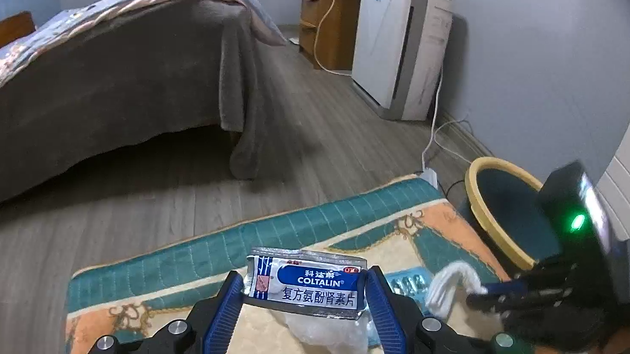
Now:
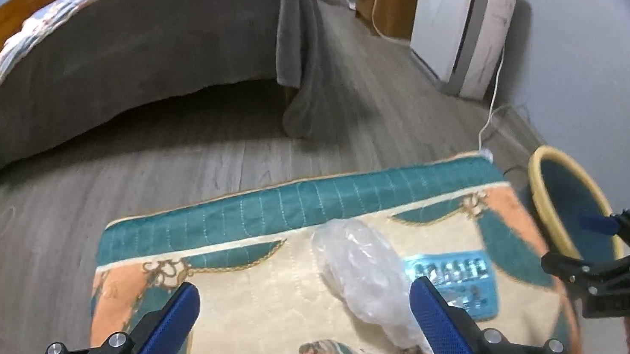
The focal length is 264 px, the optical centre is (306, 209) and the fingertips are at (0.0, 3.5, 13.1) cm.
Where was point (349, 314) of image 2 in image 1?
[296, 340]
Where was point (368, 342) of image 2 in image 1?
out of view
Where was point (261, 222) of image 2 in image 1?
[209, 264]
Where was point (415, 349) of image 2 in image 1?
out of view
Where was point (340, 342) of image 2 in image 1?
out of view
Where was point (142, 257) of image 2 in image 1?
[107, 303]
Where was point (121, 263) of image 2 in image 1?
[89, 310]
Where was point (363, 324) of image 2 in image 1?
[309, 347]
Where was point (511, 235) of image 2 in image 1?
[451, 247]
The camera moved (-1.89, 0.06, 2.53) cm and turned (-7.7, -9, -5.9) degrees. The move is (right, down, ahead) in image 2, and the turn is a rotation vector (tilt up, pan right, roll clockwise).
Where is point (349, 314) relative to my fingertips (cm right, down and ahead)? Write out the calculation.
In image 1: (296, 340)
Lens distortion: too large to triangulate
Estimated depth ≈ 20.0 cm
Right of the camera ≈ 3.5 cm
Down from the camera ≈ 8.5 cm
Offset = (right, down, depth) - fingertips = (3.5, 8.5, 20.0) - (0.0, 3.5, 13.1) = (3.5, 5.0, 6.9) cm
Between the fingers? no
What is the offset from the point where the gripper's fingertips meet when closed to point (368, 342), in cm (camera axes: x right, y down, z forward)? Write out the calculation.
In image 1: out of view, so can't triangulate
Estimated depth ≈ 18.7 cm
Right of the camera ≈ 5.0 cm
Down from the camera ≈ 10.6 cm
Offset = (right, down, depth) - fingertips = (5.0, 10.6, 18.7) - (0.0, 3.5, 13.1) = (5.0, 7.1, 5.6) cm
Between the fingers? no
